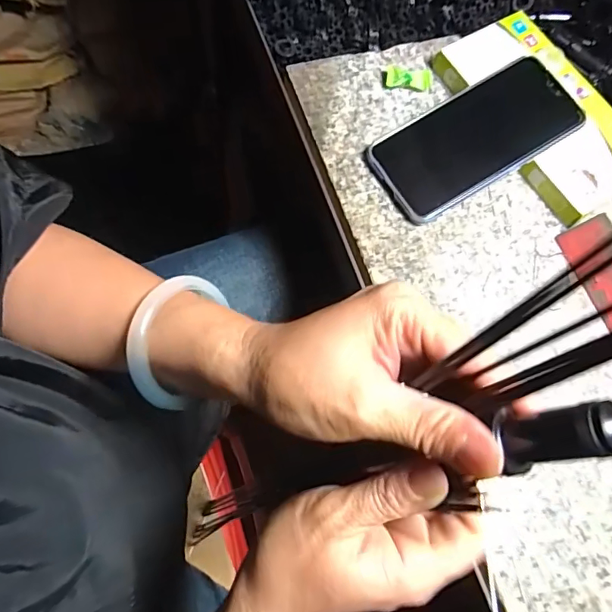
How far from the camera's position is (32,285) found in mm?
257

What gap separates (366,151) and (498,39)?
0.17m

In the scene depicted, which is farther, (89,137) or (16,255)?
(89,137)

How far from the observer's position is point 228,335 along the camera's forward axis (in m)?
0.22

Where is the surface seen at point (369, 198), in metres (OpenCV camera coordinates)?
(0.048, -0.082, 0.363)

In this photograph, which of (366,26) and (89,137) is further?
(89,137)

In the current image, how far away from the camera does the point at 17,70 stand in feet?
3.57

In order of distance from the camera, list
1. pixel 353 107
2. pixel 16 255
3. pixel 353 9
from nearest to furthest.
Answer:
pixel 16 255
pixel 353 107
pixel 353 9

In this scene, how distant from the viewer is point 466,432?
0.556ft

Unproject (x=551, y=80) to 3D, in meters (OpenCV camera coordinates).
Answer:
(0.193, -0.178, 0.379)

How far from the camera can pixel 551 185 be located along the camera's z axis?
14.71 inches

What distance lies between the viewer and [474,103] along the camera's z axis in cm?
37.2

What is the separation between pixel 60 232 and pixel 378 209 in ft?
0.71

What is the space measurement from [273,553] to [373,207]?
24.5 centimetres

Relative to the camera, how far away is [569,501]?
30.6cm

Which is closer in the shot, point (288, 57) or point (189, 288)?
point (189, 288)

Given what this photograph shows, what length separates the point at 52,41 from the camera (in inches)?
41.07

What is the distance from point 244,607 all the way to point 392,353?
13.7 cm

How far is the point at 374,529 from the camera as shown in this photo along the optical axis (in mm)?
210

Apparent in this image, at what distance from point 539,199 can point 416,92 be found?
13.4 centimetres

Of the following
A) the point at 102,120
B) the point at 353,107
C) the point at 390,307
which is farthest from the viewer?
the point at 102,120

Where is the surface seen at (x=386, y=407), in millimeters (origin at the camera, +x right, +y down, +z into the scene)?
(30, 38, 177)

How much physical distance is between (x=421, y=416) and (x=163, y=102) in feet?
4.06
